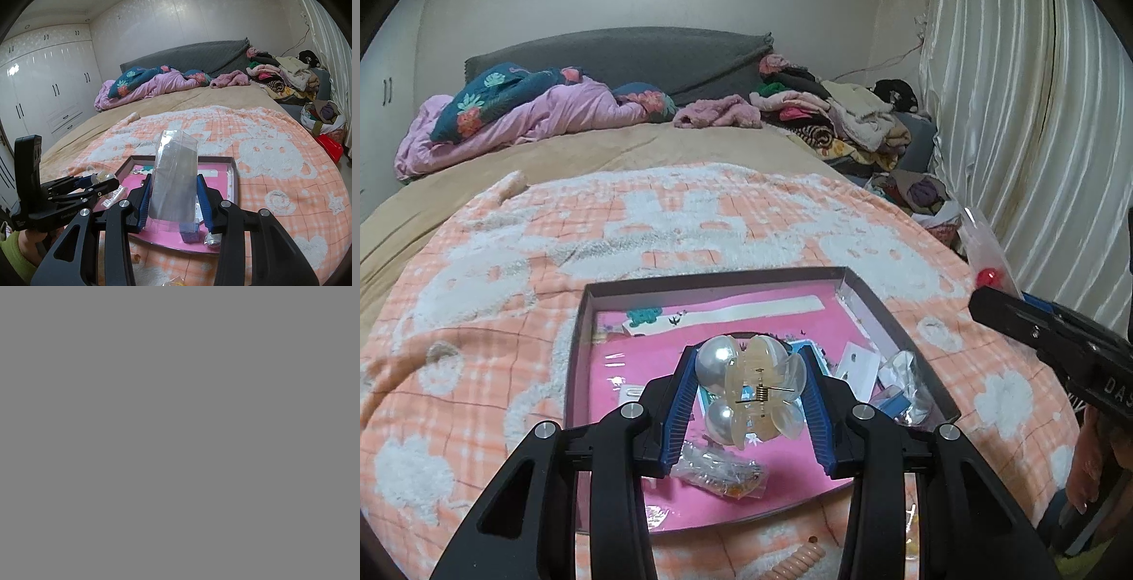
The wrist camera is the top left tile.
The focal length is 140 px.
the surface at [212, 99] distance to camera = 905 millimetres
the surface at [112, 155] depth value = 500 millimetres
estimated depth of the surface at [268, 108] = 596 millimetres
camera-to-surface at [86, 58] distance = 1916 millimetres
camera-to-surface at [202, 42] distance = 1606 millimetres
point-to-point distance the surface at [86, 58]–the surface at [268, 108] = 3137 millimetres
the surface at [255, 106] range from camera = 644 millimetres
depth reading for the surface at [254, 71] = 1186 millimetres
